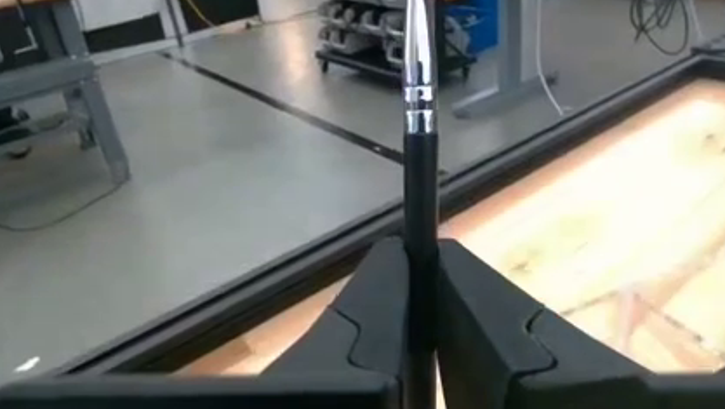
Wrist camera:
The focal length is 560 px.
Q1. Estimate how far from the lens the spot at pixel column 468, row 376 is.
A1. About 7.7 centimeters

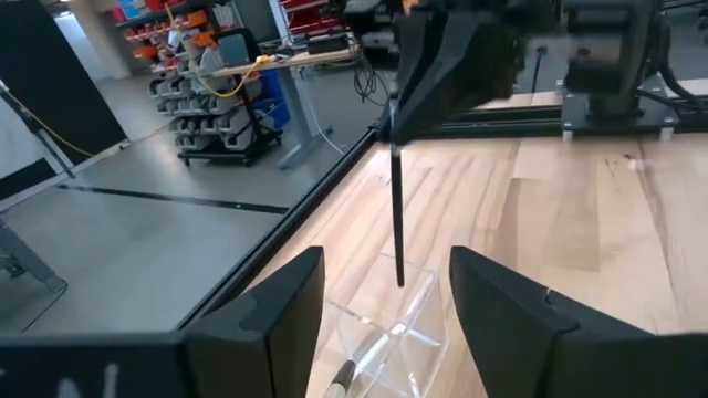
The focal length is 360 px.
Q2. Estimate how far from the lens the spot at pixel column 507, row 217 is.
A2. About 39.9 centimeters

